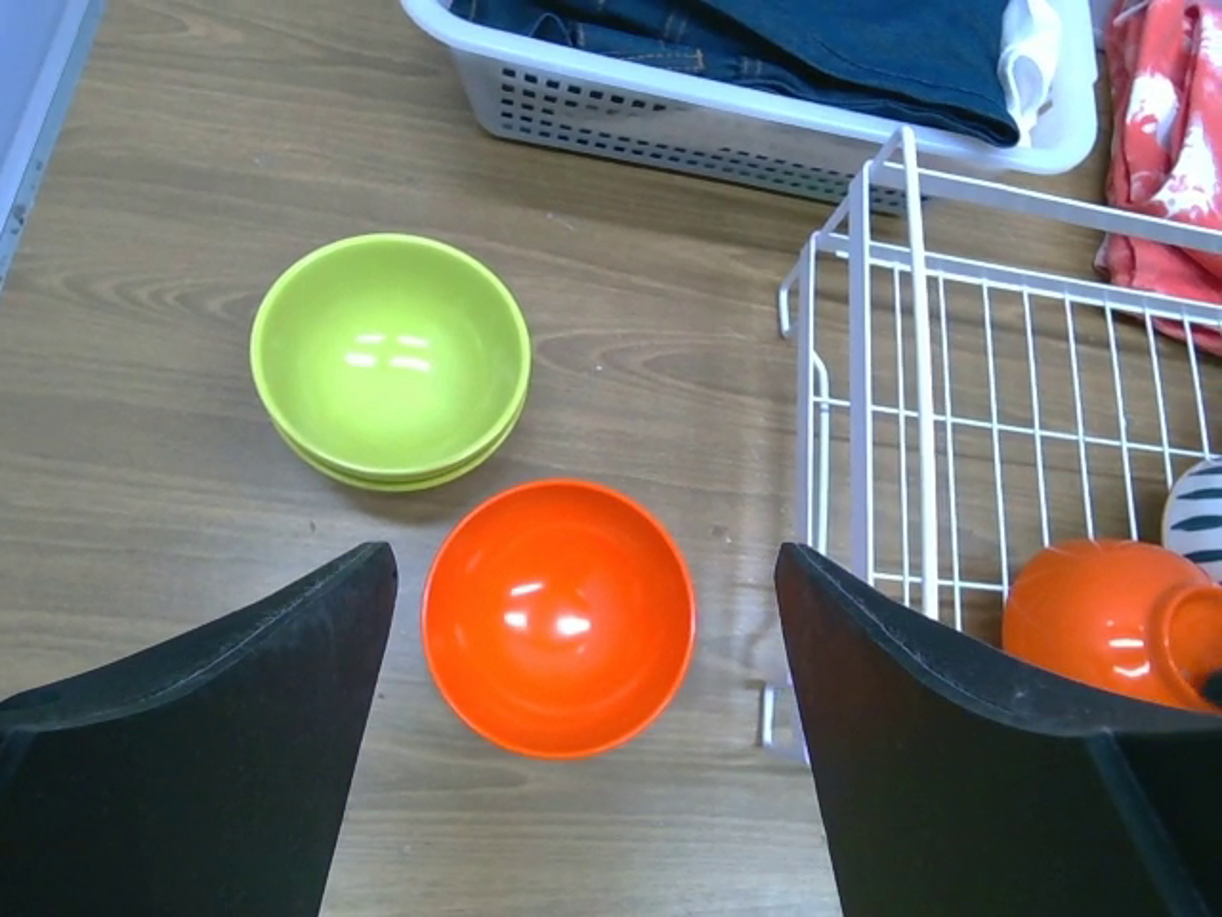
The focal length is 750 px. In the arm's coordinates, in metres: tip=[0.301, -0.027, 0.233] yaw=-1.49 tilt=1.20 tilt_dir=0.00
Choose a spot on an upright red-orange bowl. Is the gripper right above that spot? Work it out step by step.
Upright red-orange bowl: at (558, 616)
Spot straight below the gripper: (515, 644)
Error right in the picture ~ 0.019 m
Error up in the picture ~ 0.013 m
Picture right, in the arm's axes = (cos(yaw), sin(yaw)) = (cos(-1.49), sin(-1.49)) = (0.081, -0.997)
Picture up, in the arm's axes = (-sin(yaw), cos(yaw)) = (0.997, 0.081)
Move = error right * picture right + error up * picture up = 0.019 * (0.081, -0.997) + 0.013 * (0.997, 0.081) = (0.014, -0.018) m
New position = tip + move = (0.301, -0.027) + (0.014, -0.018) = (0.315, -0.045) m
Length of the move = sqrt(0.014**2 + (-0.018)**2) = 0.023 m
Lined up (within 0.02 m)? 0.023 >= 0.02, so no
